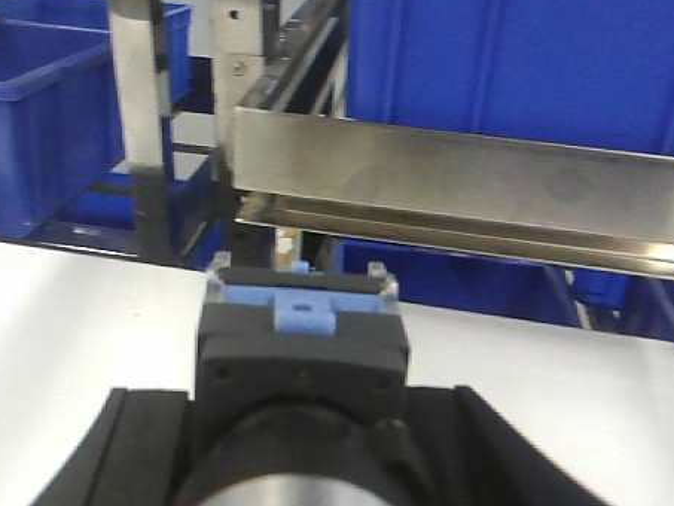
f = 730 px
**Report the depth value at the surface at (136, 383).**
561 millimeters

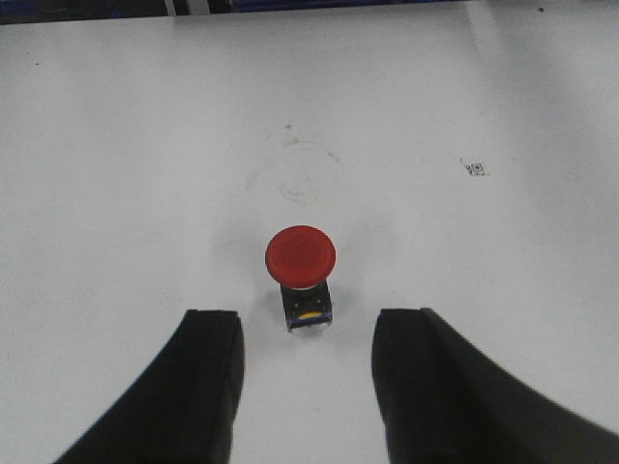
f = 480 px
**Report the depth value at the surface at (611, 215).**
366 millimeters

